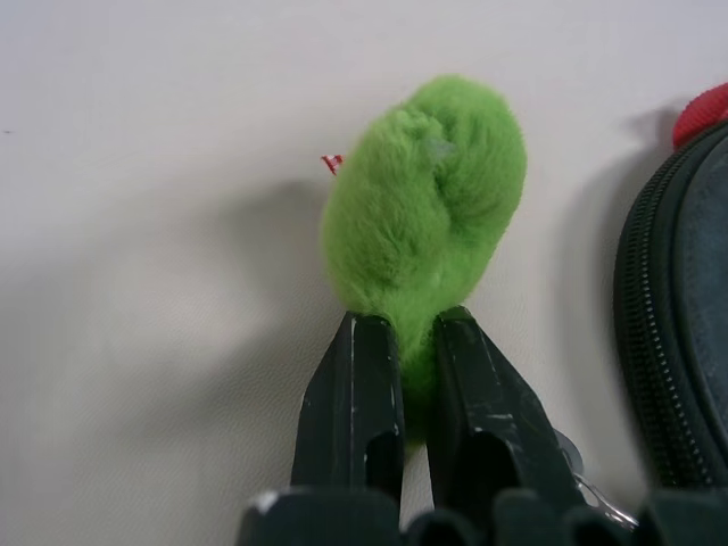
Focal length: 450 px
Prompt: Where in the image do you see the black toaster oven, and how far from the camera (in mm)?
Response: This image doesn't seem to have a black toaster oven in it.

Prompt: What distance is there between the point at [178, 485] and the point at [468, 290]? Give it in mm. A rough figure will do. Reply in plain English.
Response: As the crow flies, the point at [178, 485] to the point at [468, 290] is 71mm.

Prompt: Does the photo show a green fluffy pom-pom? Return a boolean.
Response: true

